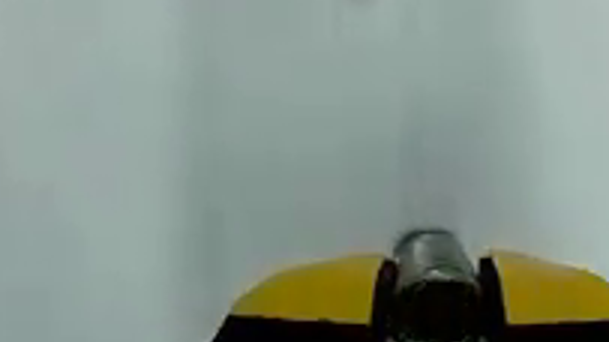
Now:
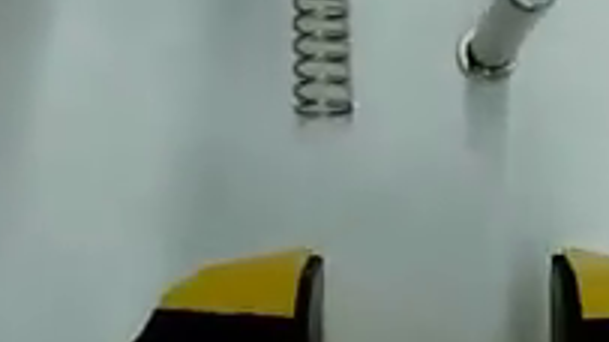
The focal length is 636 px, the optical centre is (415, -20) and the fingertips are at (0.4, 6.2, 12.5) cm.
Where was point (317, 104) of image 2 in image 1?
out of view
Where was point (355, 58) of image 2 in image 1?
out of view
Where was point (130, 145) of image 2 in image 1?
[17, 9]
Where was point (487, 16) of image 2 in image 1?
out of view
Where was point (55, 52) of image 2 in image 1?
out of view
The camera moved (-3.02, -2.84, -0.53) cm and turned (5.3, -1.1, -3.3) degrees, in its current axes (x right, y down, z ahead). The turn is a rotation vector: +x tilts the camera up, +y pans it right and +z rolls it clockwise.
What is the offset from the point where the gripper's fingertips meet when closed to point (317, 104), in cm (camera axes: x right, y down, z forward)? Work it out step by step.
Match in image 1: out of view, so can't triangulate
Depth ≈ 16.6 cm
Right of the camera = (x - centre x) × depth / focal length = (317 - 415) × 16.6 / 636 = -2.6 cm
Down from the camera = (y - centre y) × depth / focal length = (104 - (-20)) × 16.6 / 636 = 3.2 cm
Offset = (right, down, depth) - fingertips = (-2.6, 3.2, 16.6) - (0.4, 6.2, 12.5) = (-3.0, -3.0, 4.1) cm
Between the fingers? no
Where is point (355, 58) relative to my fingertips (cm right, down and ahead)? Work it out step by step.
Match in image 1: out of view, so can't triangulate
Depth ≈ 17.3 cm
Right of the camera = (x - centre x) × depth / focal length = (355 - 415) × 17.3 / 636 = -1.6 cm
Down from the camera = (y - centre y) × depth / focal length = (58 - (-20)) × 17.3 / 636 = 2.1 cm
Offset = (right, down, depth) - fingertips = (-1.6, 2.1, 17.3) - (0.4, 6.2, 12.5) = (-2.0, -4.1, 4.8) cm
Between the fingers? no
